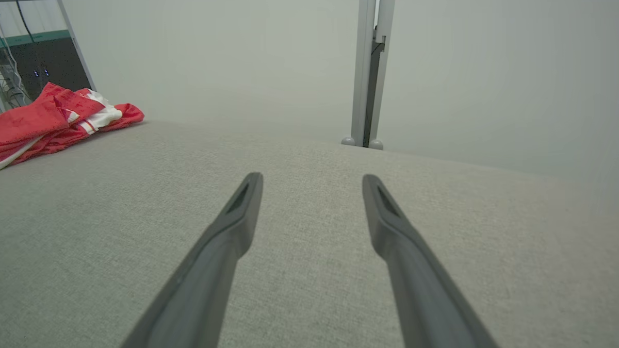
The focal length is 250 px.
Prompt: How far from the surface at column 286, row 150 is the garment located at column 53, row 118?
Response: 379 mm

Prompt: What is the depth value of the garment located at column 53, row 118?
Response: 397 mm

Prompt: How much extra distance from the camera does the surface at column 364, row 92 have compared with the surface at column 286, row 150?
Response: 245 mm

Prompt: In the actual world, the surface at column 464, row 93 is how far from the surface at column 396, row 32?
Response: 209 mm

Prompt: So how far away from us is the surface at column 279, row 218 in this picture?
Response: 255 mm

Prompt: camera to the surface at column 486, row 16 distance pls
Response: 477 mm

